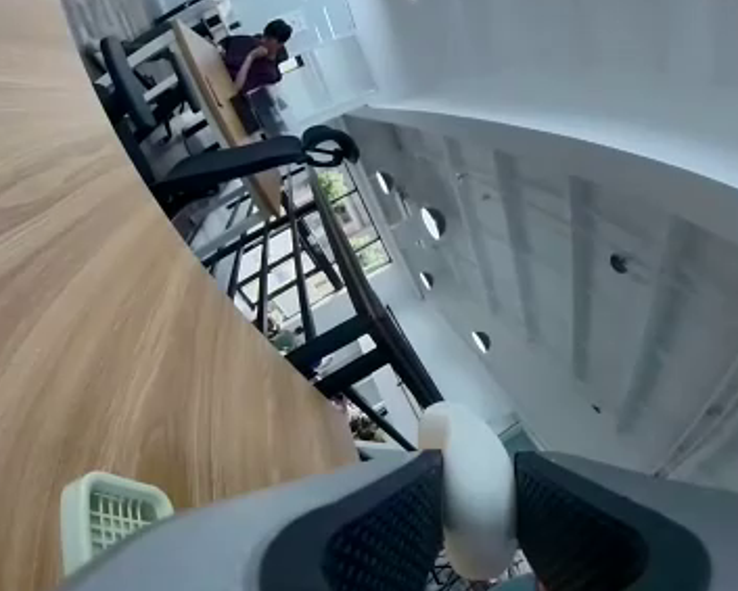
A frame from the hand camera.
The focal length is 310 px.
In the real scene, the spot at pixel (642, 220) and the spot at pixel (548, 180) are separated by 1.45 m, point to point.
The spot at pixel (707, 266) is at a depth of 1.72 m.
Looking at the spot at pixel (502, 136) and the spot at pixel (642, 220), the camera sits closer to the spot at pixel (502, 136).
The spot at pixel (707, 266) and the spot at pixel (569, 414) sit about 4.33 m from each other.
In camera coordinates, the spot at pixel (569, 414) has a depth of 5.01 m.
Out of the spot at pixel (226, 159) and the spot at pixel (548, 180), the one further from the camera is the spot at pixel (548, 180).
